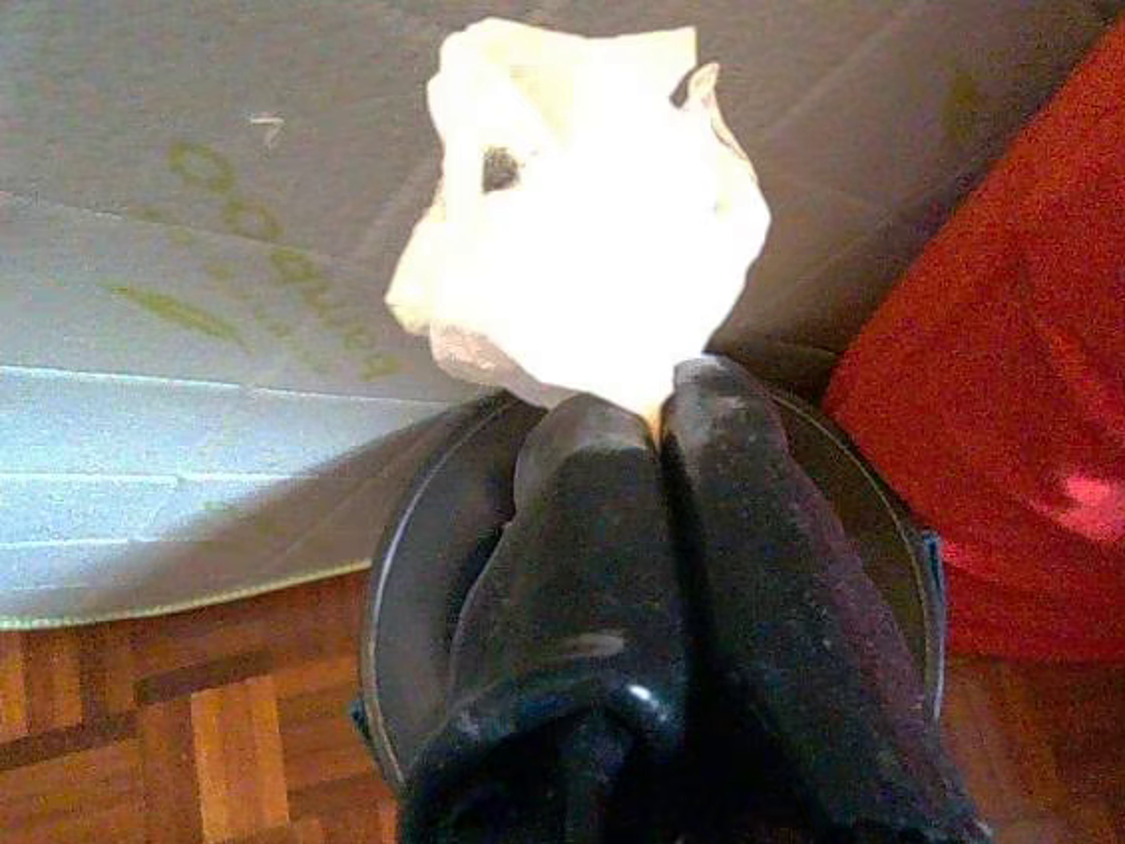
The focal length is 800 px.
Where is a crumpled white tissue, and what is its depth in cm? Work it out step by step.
Pixel: (586, 243)
Edge pixels: (438, 182), (762, 247)
Size in the image = sqrt((762 - 438)**2 + (247 - 182)**2) = 330 px
Actual size ~ 4.2 cm
Distance from the camera = focal length * actual size / size in the image = 800 * 4.2 / 330 = 10.2 cm
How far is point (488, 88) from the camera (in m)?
0.09
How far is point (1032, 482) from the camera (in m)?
0.33
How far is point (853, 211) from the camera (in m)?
0.34
